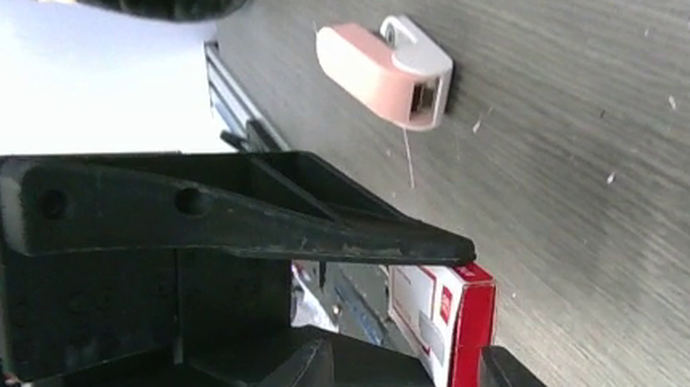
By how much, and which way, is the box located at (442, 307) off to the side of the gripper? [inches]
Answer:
0.4 in right
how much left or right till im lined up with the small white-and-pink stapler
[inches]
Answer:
0.2 in left
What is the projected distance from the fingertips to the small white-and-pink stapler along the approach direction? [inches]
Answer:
5.8 in
